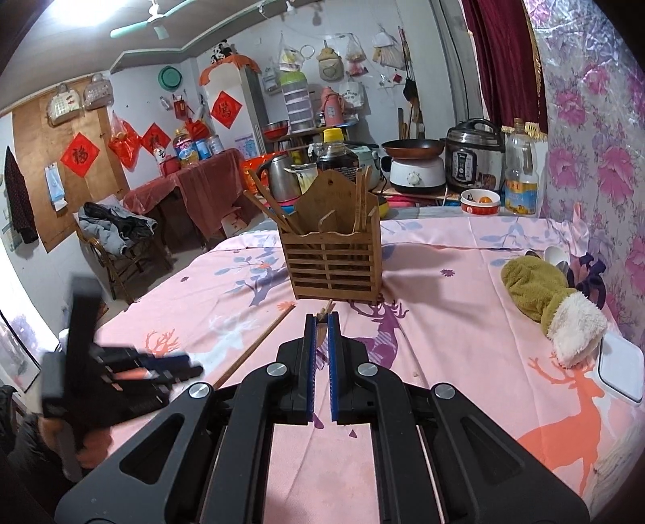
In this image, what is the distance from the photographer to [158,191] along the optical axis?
154.1 centimetres

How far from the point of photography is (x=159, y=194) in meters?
1.55

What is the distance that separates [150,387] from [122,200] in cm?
253.7

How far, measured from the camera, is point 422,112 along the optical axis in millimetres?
1801

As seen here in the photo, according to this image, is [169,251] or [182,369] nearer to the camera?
[182,369]

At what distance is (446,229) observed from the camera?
0.54m

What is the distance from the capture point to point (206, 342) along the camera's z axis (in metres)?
0.34

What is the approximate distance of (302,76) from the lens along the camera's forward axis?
1803mm

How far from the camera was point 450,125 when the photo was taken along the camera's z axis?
1761mm

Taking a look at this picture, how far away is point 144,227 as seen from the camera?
153.3 centimetres

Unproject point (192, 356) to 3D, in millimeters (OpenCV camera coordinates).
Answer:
(-196, 149, 314)

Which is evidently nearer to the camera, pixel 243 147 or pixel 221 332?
pixel 221 332

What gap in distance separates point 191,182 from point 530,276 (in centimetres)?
194.3

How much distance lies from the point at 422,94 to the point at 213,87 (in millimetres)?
2115

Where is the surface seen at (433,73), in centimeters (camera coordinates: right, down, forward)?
(95.7, -159.4, 154.1)

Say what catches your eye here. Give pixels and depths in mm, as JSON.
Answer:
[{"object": "wooden holder", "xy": [333, 258], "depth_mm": 366}]

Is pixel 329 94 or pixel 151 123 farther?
pixel 151 123

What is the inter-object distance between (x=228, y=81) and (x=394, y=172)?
219.8 centimetres
